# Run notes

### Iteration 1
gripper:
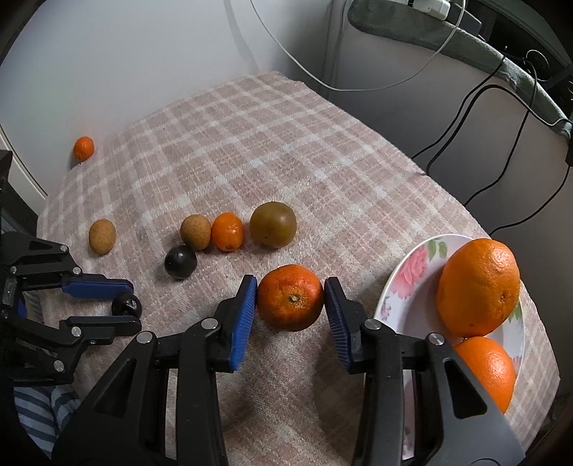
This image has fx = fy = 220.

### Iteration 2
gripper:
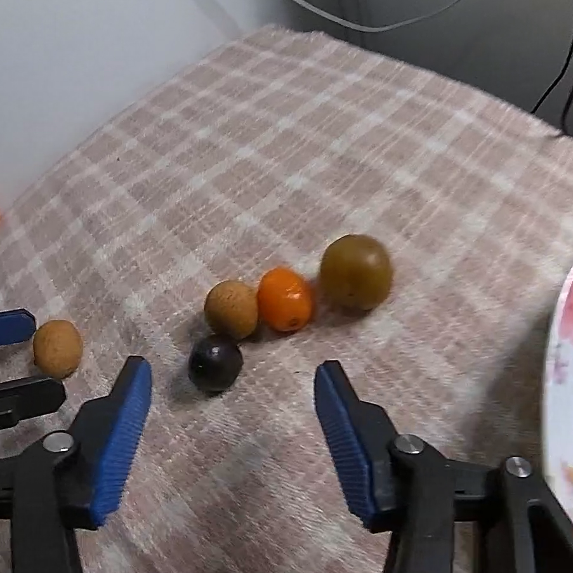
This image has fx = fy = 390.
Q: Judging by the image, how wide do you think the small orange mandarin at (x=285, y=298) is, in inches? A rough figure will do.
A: The estimated width of the small orange mandarin at (x=285, y=298) is 1 inch.
